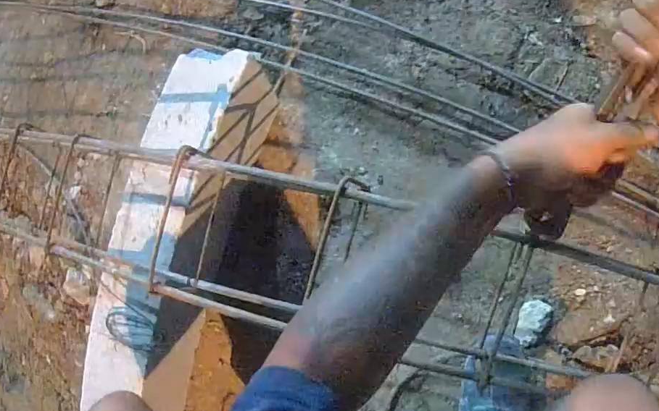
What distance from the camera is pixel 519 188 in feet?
0.933

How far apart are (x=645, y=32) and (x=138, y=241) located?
1.780 ft

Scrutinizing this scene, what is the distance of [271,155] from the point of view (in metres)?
0.701

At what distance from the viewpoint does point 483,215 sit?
290 mm

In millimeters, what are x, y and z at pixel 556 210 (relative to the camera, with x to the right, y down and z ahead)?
(168, 0, 303)

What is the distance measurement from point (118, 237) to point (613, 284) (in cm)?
68.3

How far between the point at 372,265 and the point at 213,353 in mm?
508

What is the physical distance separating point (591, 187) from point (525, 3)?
53.4cm

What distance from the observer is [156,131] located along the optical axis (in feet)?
1.721

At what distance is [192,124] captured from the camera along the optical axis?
1.710ft

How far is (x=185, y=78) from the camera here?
52.7cm

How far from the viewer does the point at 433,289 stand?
28.5 centimetres

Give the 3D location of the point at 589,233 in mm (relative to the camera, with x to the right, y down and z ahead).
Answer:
(391, 32, 595)

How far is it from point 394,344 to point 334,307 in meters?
0.047

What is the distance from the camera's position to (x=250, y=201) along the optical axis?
2.328 ft

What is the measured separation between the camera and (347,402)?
0.827ft

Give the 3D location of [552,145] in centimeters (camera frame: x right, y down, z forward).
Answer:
(14.2, -4.3, 26.4)

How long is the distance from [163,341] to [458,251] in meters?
0.409
